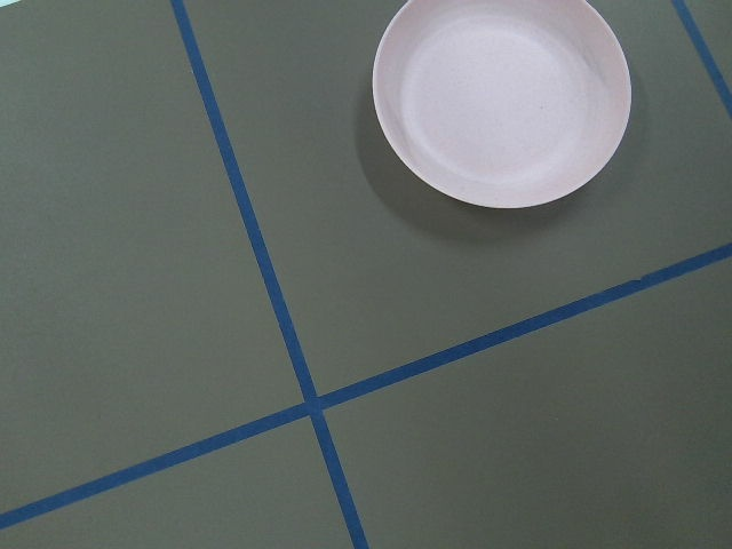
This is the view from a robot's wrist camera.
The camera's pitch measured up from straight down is 9 degrees.
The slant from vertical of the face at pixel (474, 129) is 89 degrees.
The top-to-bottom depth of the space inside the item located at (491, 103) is 19 mm.
